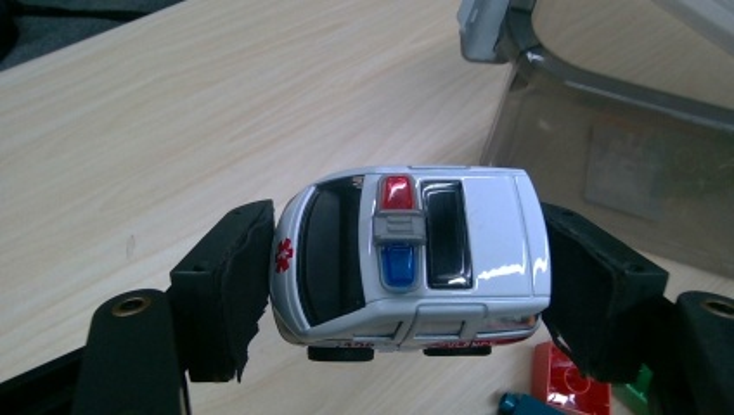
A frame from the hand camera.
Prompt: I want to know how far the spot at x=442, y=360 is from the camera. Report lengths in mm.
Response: 215

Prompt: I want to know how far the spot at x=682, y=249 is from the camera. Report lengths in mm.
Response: 241

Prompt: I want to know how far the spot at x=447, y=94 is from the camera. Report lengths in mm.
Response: 303

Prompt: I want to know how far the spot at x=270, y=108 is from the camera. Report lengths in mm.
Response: 299

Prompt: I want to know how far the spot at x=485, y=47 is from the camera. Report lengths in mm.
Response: 173

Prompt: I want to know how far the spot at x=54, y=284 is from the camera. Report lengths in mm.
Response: 237

